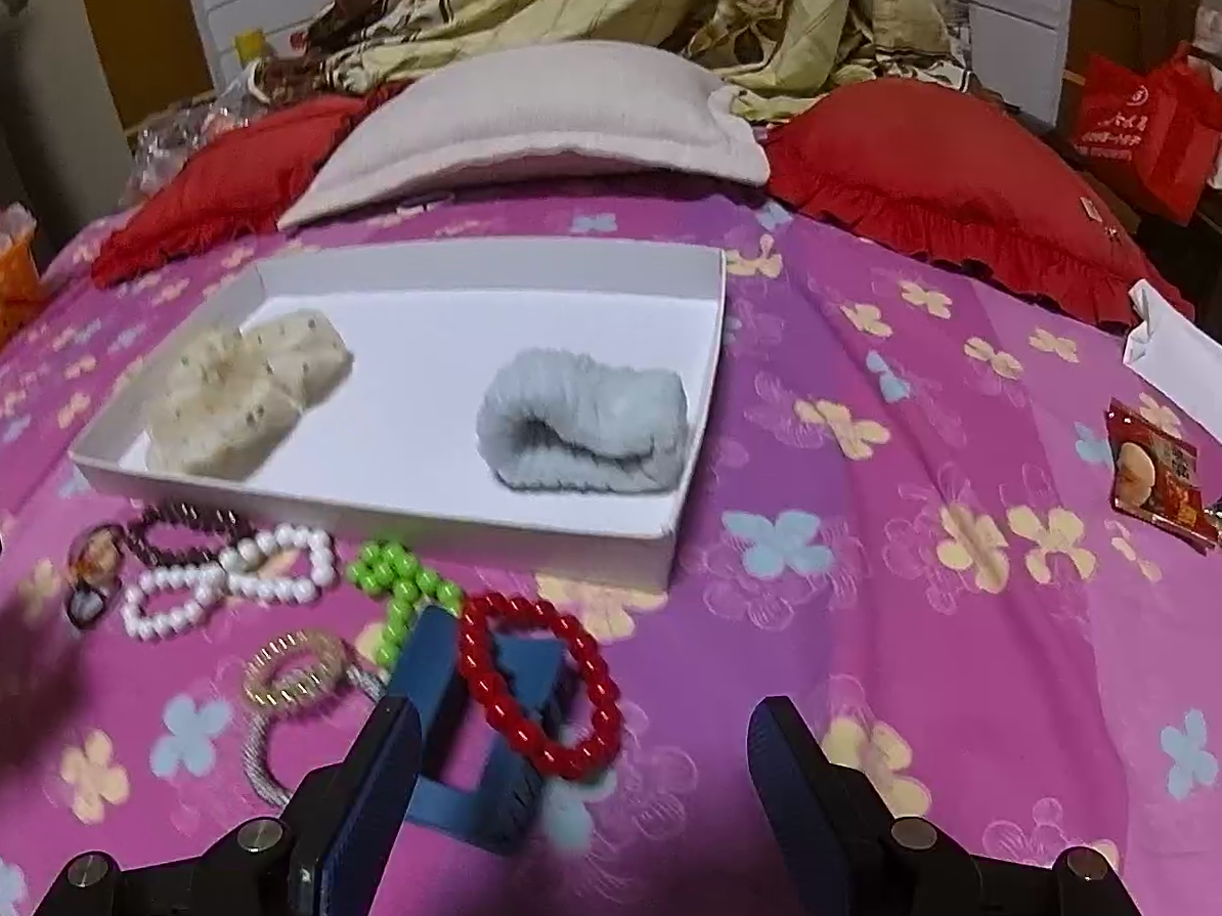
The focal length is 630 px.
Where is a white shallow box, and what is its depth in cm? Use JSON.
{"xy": [429, 318], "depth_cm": 35.2}
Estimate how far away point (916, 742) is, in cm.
17.2
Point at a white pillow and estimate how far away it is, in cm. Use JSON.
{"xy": [588, 105], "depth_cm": 40.9}
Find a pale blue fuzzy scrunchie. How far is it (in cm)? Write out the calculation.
Pixel: (560, 420)
Endpoints: (478, 417), (688, 425)
Apparent span = sqrt((688 - 478)**2 + (425 - 417)**2) = 210 px
Actual span ~ 7.9 cm
Distance from the camera = focal length * actual span / apparent span = 630 * 7.9 / 210 = 23.7 cm
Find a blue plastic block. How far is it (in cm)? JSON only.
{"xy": [492, 817], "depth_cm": 15.3}
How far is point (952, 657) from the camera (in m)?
0.189
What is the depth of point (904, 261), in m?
0.365
